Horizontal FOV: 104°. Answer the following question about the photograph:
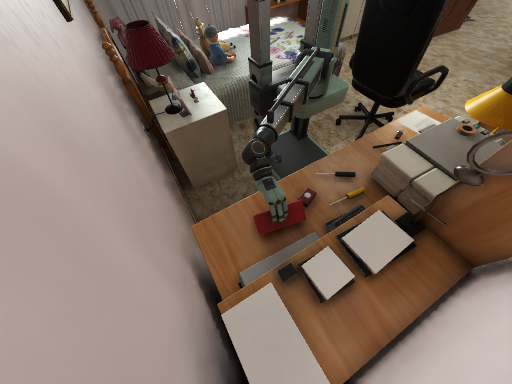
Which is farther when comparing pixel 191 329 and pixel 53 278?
pixel 191 329

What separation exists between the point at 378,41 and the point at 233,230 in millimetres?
1587

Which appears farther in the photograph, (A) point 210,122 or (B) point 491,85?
(B) point 491,85

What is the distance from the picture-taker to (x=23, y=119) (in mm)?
233

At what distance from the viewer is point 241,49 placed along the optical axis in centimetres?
206.1

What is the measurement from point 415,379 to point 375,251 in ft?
0.858

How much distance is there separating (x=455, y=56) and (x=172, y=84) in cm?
372.6

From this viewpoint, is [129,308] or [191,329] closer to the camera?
[129,308]

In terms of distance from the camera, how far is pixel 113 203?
350 millimetres

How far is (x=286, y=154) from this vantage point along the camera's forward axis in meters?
1.588

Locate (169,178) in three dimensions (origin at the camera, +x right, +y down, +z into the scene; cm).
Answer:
(-59.0, -9.2, 138.2)

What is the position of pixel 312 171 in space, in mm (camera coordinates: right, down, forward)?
(238, -86, 854)

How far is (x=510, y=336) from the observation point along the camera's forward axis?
265 mm

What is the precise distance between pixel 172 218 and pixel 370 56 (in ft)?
5.629

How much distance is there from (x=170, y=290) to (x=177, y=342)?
0.101 m

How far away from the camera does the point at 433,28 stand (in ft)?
3.663

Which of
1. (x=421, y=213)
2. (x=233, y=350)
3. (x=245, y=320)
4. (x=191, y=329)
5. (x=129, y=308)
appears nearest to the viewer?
(x=129, y=308)

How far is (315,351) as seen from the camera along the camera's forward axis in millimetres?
438

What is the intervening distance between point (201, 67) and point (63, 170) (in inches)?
73.93

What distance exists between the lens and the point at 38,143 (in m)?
0.237

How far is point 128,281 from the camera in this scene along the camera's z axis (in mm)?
274

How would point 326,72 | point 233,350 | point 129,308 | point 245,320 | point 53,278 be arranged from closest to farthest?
point 53,278
point 129,308
point 245,320
point 233,350
point 326,72

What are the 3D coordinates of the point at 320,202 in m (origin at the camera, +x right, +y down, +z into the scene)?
(0.246, 0.040, 0.771)
